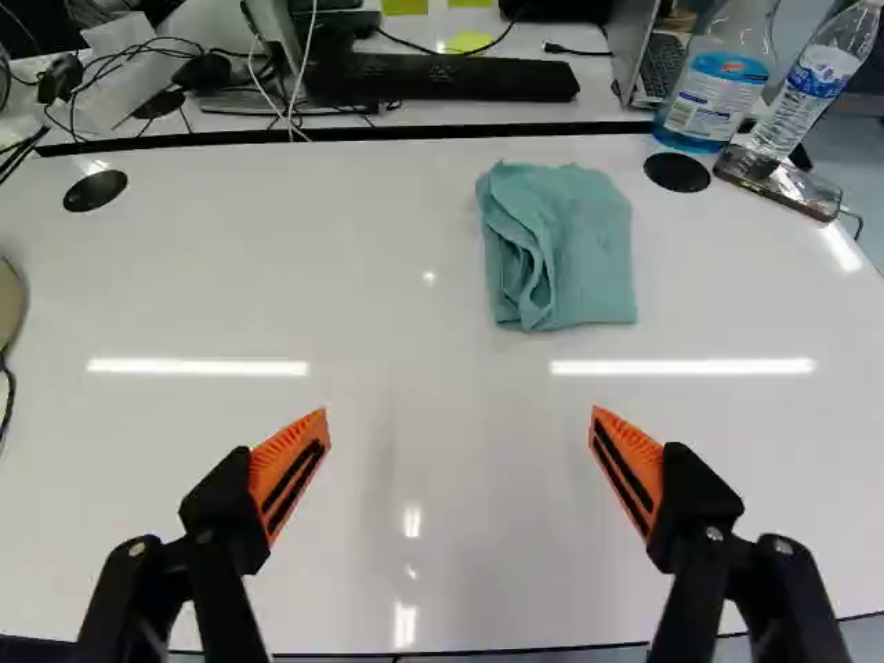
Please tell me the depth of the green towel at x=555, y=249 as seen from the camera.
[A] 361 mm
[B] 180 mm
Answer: [A]
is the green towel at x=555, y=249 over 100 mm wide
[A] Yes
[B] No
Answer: [A]
